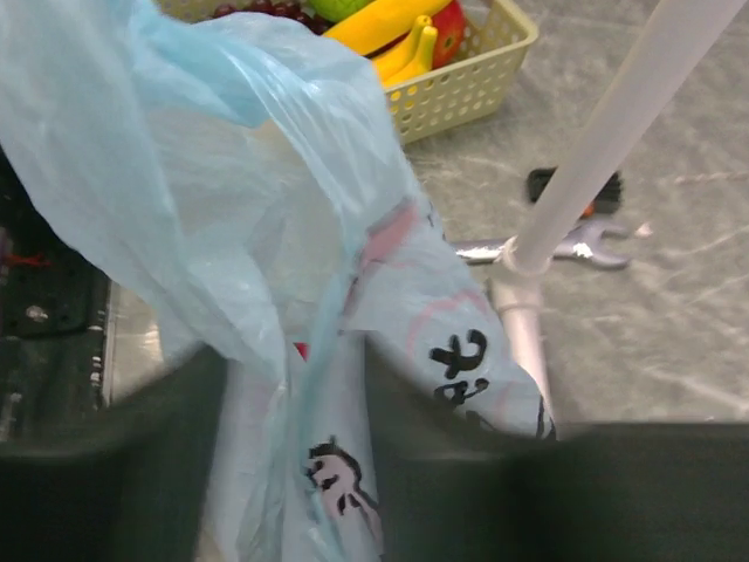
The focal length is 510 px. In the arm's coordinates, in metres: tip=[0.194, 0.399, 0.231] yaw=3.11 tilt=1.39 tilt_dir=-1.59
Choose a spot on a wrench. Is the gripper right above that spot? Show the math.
Wrench: at (582, 248)
Spot straight below the gripper: (318, 469)
Gap right in the picture ~ 0.210 m
Gap up in the picture ~ 0.165 m
Picture right, in the arm's axes = (cos(yaw), sin(yaw)) = (cos(3.11), sin(3.11)) = (-1.000, 0.032)
Picture up, in the arm's axes = (-sin(yaw), cos(yaw)) = (-0.032, -1.000)
Move = gap right * picture right + gap up * picture up = 0.210 * (-1.000, 0.032) + 0.165 * (-0.032, -1.000) = (-0.215, -0.158) m
Target = tip + move = (0.194, 0.399) + (-0.215, -0.158) = (-0.021, 0.241) m
Length of the move = sqrt((-0.215)**2 + (-0.158)**2) = 0.267 m
Lined up (within 0.02 m)? 0.267 >= 0.02, so no
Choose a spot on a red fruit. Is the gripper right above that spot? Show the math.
Red fruit: at (448, 34)
Spot straight below the gripper: (318, 469)
Gap right in the picture ~ 0.120 m
Gap up in the picture ~ 0.357 m
Picture right, in the arm's axes = (cos(yaw), sin(yaw)) = (cos(3.11), sin(3.11)) = (-1.000, 0.032)
Picture up, in the arm's axes = (-sin(yaw), cos(yaw)) = (-0.032, -1.000)
Move = gap right * picture right + gap up * picture up = 0.120 * (-1.000, 0.032) + 0.357 * (-0.032, -1.000) = (-0.131, -0.353) m
Target = tip + move = (0.194, 0.399) + (-0.131, -0.353) = (0.063, 0.046) m
Length of the move = sqrt((-0.131)**2 + (-0.353)**2) = 0.377 m
Lined up (within 0.02 m)? 0.377 >= 0.02, so no
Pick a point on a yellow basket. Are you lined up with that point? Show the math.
Yellow basket: at (455, 94)
Spot straight below the gripper: (318, 469)
Gap right in the picture ~ 0.118 m
Gap up in the picture ~ 0.289 m
Picture right, in the arm's axes = (cos(yaw), sin(yaw)) = (cos(3.11), sin(3.11)) = (-1.000, 0.032)
Picture up, in the arm's axes = (-sin(yaw), cos(yaw)) = (-0.032, -1.000)
Move = gap right * picture right + gap up * picture up = 0.118 * (-1.000, 0.032) + 0.289 * (-0.032, -1.000) = (-0.127, -0.285) m
Target = tip + move = (0.194, 0.399) + (-0.127, -0.285) = (0.067, 0.114) m
Length of the move = sqrt((-0.127)**2 + (-0.285)**2) = 0.312 m
Lined up (within 0.02 m)? 0.312 >= 0.02, so no
